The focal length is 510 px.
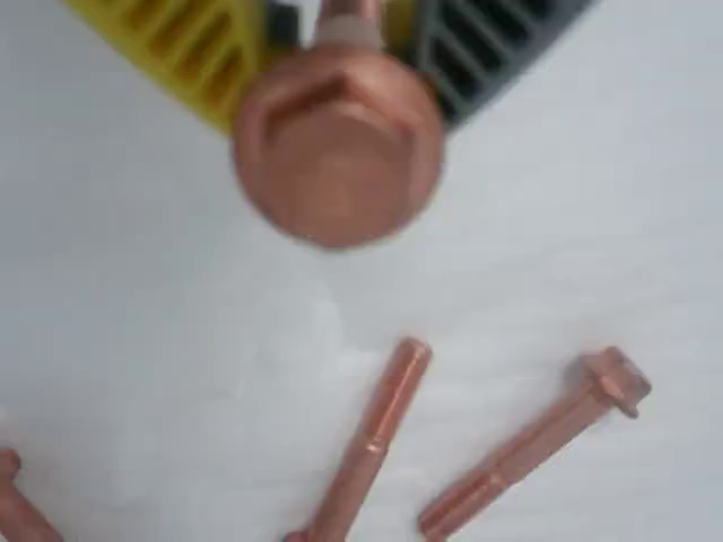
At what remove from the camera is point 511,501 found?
0.658 feet

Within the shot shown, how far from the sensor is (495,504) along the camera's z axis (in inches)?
7.90

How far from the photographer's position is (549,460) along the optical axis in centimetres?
20.1

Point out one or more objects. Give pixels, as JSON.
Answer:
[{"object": "copper bolt", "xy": [337, 153]}, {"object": "held bolt", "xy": [373, 434]}]
